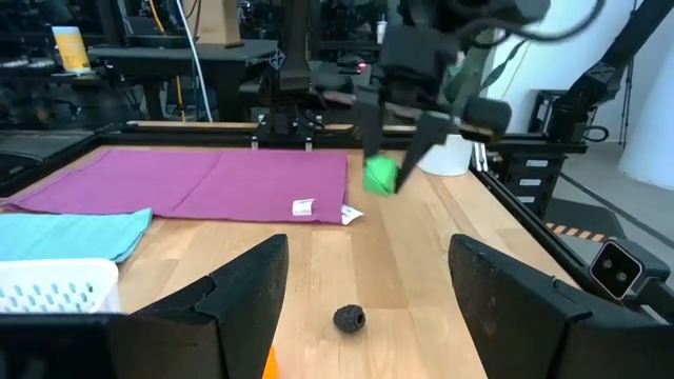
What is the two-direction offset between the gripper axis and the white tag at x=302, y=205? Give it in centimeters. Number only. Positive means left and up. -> [6.1, -11.7]
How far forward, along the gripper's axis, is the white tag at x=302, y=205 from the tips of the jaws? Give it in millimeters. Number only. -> 326
